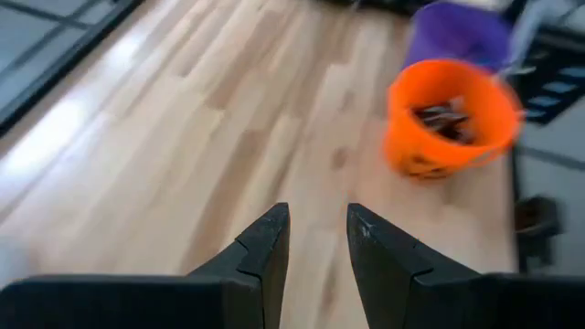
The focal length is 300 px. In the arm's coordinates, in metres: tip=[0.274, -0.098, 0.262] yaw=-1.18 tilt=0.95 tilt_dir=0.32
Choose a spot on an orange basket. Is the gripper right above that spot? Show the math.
Orange basket: pixel (427, 156)
Spot straight below the gripper: (278, 317)
Offset right in the picture: about 0.170 m
Offset up in the picture: about 0.167 m
Picture right, in the arm's axes = (cos(yaw), sin(yaw)) = (cos(-1.18), sin(-1.18)) = (0.381, -0.925)
Picture up, in the arm's axes = (-sin(yaw), cos(yaw)) = (0.925, 0.381)
Move = offset right * picture right + offset up * picture up = 0.170 * (0.381, -0.925) + 0.167 * (0.925, 0.381) = (0.219, -0.094) m
New position = tip + move = (0.274, -0.098) + (0.219, -0.094) = (0.493, -0.192) m
Distance to move = sqrt(0.219^2 + (-0.094)^2) = 0.238 m
Lined up (within 0.02 m)? 0.238 >= 0.02, so no
